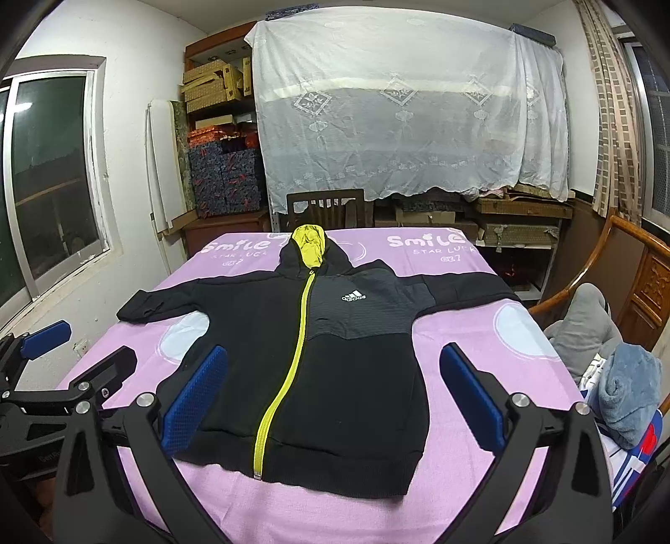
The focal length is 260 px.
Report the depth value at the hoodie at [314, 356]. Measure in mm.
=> 351 millimeters
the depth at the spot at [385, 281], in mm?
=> 488 millimeters
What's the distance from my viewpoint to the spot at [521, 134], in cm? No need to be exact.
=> 98 centimeters
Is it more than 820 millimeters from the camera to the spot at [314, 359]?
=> Nope
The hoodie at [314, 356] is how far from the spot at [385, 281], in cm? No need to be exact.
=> 21 centimeters
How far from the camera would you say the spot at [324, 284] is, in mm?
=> 514 millimeters
